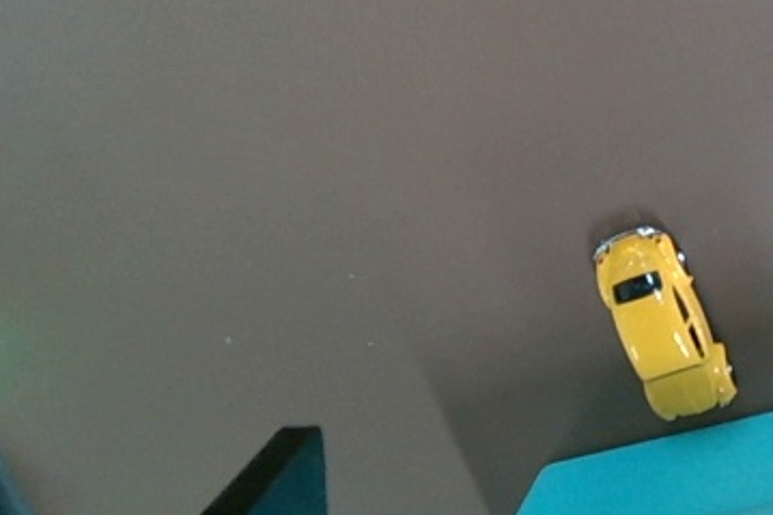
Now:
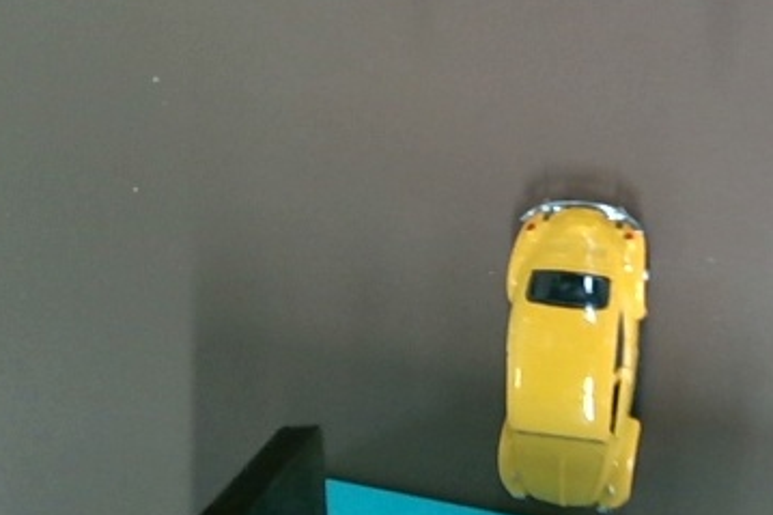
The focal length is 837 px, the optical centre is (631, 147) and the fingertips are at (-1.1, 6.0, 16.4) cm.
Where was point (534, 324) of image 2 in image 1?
[629, 316]
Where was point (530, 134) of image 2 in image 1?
[575, 207]
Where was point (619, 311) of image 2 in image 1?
[671, 286]
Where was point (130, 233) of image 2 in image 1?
[378, 368]
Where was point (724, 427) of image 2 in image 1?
out of view
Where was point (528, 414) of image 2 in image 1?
[651, 368]
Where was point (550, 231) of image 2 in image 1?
[612, 259]
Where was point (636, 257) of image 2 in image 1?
[668, 250]
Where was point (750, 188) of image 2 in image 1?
[716, 178]
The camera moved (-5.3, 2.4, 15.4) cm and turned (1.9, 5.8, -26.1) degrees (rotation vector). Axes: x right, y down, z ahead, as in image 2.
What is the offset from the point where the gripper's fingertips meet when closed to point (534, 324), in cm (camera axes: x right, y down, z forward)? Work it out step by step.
Match in image 1: (629, 316)
Lens distortion: small
Without the rotation = (629, 316) rotated by (-1.9, -5.8, 26.1) degrees = (465, 308)
Shift in x = 465 - 534 = -69 px
Pixels from centre = 465 - 631 = -166 px
Depth = (focal length * move right - pixels from centre * move ahead) / shift = (837 * (-5.3) - (-166) * 15.4) / (-69) = (-4436.1 - (-2556.4)) / (-69) = -1879.7 / (-69) = 27.2 cm
Right of the camera = (x - centre x) * depth / focal length = (534 - 631) * 27.2 / 837 = -3.2 cm
Down from the camera = (y - centre y) * depth / focal length = (324 - 147) * 27.2 / 837 = 5.8 cm
Offset = (right, down, depth) - fingertips = (-3.2, 5.8, 27.2) - (-1.1, 6.0, 16.4) = (-2.1, -0.2, 10.8) cm
Between the fingers? no
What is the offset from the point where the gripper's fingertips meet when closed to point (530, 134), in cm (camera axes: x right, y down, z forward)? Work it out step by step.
Match in image 1: (575, 207)
Lens distortion: small
Without the rotation = (575, 207) rotated by (-1.9, -5.8, 26.1) degrees = (464, 185)
Shift in x = 464 - 530 = -66 px
Pixels from centre = 464 - 631 = -167 px
Depth = (focal length * move right - pixels from centre * move ahead) / shift = (837 * (-5.3) - (-167) * 15.4) / (-66) = (-4436.1 - (-2571.8)) / (-66) = -1864.3 / (-66) = 28.2 cm
Right of the camera = (x - centre x) * depth / focal length = (530 - 631) * 28.2 / 837 = -3.4 cm
Down from the camera = (y - centre y) * depth / focal length = (134 - 147) * 28.2 / 837 = -0.4 cm
Offset = (right, down, depth) - fingertips = (-3.4, -0.4, 28.2) - (-1.1, 6.0, 16.4) = (-2.3, -6.4, 11.8) cm
Between the fingers? no
